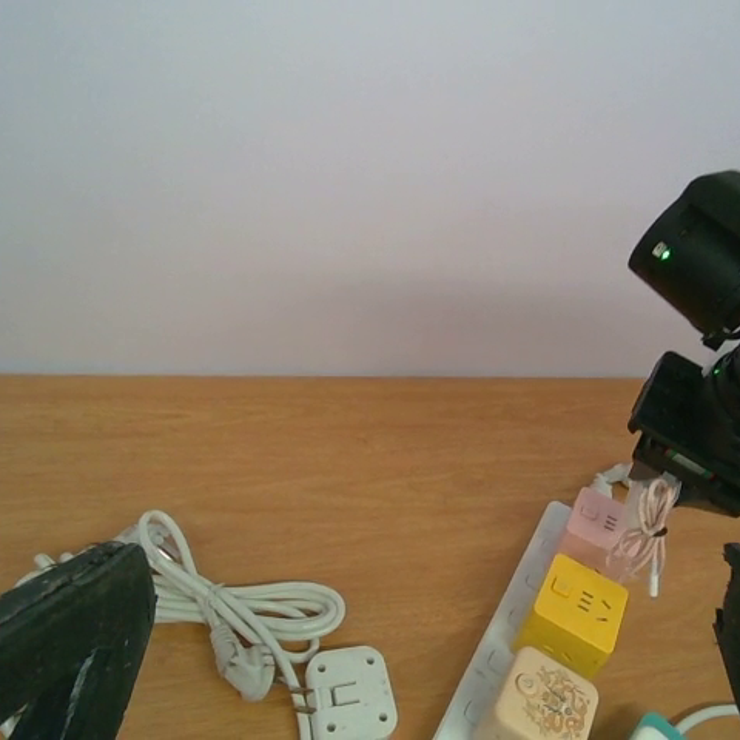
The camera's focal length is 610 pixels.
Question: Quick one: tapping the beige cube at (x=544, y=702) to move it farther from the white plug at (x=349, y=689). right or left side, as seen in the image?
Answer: Left

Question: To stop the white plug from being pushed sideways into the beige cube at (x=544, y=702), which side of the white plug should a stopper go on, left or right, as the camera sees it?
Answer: Right

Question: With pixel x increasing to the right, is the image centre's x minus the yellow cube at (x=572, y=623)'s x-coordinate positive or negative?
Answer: Negative

